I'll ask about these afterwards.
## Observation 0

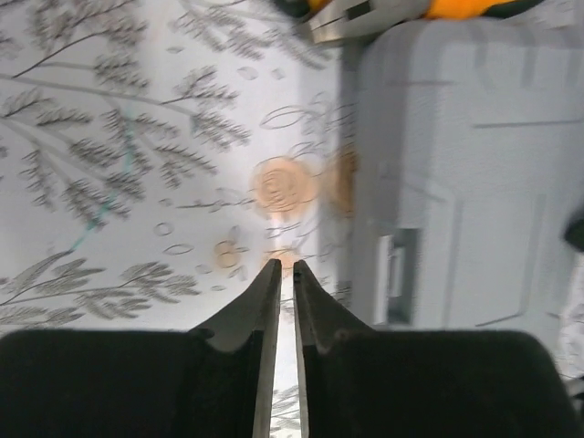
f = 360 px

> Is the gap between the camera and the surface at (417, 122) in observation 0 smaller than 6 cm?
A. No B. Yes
A. No
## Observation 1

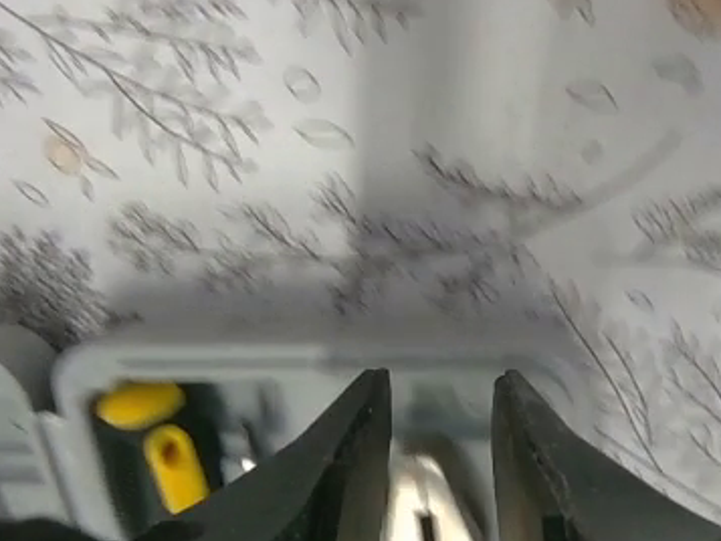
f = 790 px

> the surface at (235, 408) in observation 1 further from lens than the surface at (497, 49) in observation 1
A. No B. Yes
B. Yes
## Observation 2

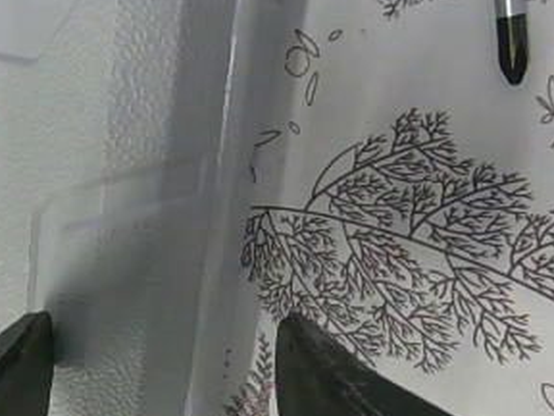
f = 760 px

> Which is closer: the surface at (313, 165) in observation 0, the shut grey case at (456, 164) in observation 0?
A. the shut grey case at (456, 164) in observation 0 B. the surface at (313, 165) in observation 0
A. the shut grey case at (456, 164) in observation 0
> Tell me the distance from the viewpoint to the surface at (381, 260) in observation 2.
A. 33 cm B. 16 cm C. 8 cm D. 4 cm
B. 16 cm
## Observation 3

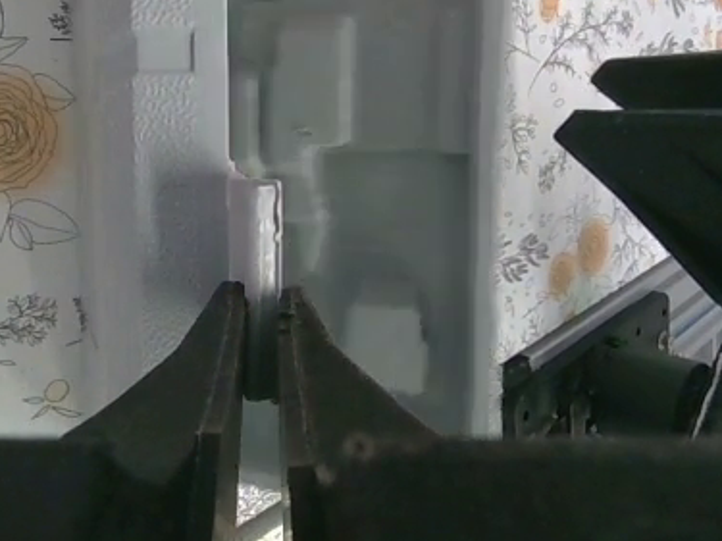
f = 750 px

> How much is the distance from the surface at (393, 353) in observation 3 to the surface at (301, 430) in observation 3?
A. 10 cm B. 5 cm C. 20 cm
A. 10 cm
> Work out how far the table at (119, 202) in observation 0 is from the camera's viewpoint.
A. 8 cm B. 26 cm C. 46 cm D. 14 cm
D. 14 cm
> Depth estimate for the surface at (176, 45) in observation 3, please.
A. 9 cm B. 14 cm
B. 14 cm
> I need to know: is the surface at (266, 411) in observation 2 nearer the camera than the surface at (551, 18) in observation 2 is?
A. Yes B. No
B. No
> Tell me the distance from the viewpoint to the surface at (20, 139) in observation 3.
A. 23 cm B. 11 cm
A. 23 cm
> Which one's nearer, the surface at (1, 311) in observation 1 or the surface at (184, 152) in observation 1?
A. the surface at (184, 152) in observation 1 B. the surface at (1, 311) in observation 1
A. the surface at (184, 152) in observation 1
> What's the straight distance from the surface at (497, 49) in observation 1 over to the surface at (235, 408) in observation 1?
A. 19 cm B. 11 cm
B. 11 cm
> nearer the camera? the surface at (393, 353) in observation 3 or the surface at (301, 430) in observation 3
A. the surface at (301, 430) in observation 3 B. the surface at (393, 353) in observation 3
A. the surface at (301, 430) in observation 3
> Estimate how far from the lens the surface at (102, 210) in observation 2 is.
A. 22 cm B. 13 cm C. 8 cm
B. 13 cm
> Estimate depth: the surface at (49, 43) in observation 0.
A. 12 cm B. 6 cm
A. 12 cm
